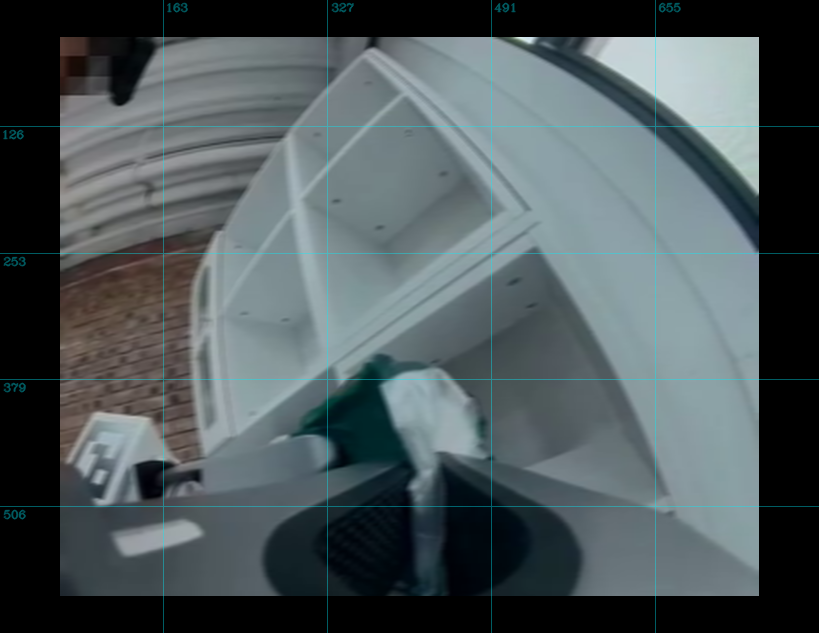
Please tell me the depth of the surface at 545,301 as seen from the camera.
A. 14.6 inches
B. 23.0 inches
A
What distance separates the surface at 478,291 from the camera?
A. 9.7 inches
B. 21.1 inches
A
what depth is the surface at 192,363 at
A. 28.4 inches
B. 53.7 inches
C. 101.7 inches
A
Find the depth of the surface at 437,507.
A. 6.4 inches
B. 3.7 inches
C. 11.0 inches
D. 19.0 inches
B
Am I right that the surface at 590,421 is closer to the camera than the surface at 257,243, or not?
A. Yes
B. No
A
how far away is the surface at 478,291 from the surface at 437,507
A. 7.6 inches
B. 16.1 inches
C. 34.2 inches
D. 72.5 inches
A
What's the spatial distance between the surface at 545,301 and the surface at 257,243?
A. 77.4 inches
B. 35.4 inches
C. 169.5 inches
B
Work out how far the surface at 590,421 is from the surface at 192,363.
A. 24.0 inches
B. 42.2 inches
B
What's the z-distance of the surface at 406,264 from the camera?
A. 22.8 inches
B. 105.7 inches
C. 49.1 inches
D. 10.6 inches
A
